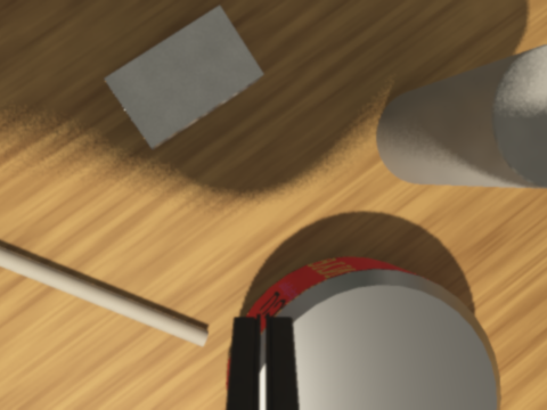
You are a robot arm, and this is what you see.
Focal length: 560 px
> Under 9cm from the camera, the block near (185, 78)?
no
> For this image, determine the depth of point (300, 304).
16.4cm
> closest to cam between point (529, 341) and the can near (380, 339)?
the can near (380, 339)
